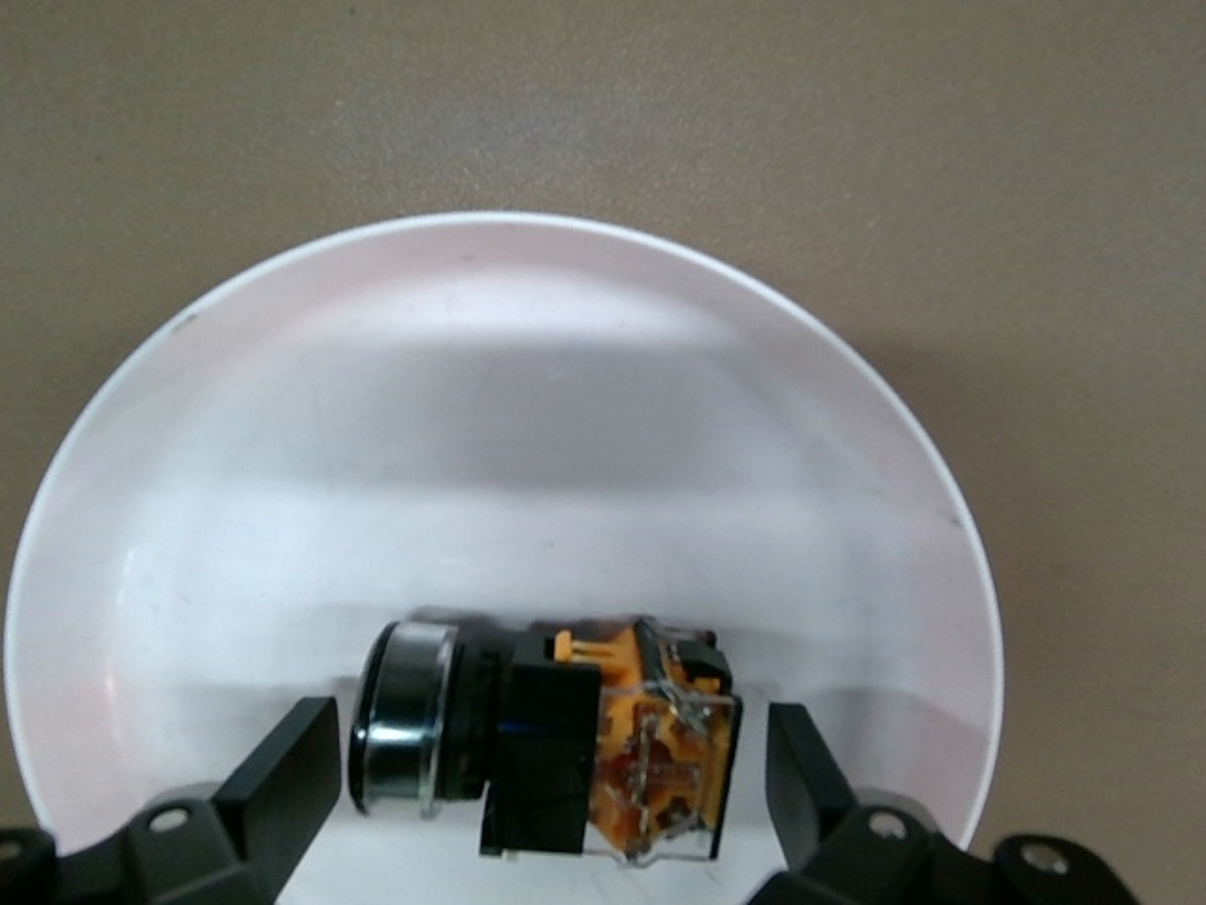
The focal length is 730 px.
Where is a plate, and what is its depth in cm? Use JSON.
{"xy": [517, 415], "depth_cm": 14.2}
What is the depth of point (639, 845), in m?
0.131
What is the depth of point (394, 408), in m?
0.141
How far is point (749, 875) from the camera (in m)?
0.159
